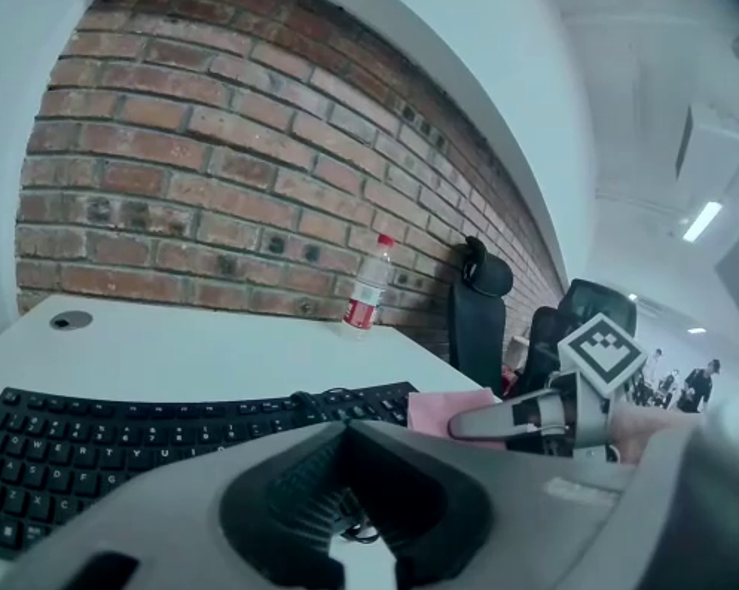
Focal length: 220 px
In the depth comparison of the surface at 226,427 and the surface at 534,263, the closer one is the surface at 226,427.
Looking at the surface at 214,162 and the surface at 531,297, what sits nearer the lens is the surface at 214,162.
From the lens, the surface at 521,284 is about one thousand three hundred twelve millimetres away.
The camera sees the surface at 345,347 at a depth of four hundred twenty-eight millimetres.
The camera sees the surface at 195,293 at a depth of three hundred forty-four millimetres.
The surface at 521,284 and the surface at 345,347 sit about one thousand three hundred forty-seven millimetres from each other.
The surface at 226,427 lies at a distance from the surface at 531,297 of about one thousand nine hundred seventy-five millimetres.
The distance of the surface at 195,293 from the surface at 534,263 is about one thousand seven hundred eighty-seven millimetres.
